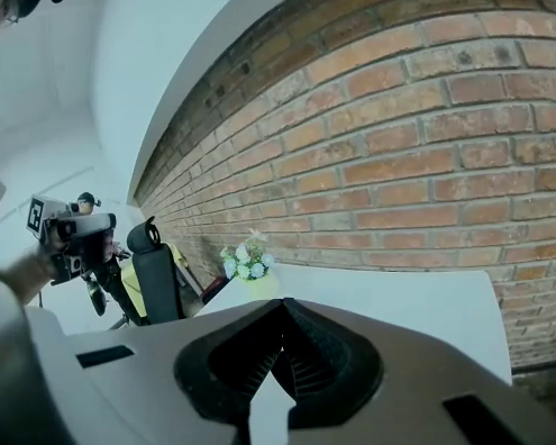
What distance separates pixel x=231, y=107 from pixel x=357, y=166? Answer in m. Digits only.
0.396
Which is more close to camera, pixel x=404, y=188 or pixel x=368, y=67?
pixel x=368, y=67
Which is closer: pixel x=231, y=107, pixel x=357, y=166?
pixel x=357, y=166
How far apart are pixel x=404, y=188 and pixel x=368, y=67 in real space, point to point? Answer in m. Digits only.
0.248
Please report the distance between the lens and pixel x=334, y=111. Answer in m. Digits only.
0.304
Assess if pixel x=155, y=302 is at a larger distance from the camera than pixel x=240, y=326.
yes
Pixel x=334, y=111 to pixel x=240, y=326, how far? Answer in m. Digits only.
0.388
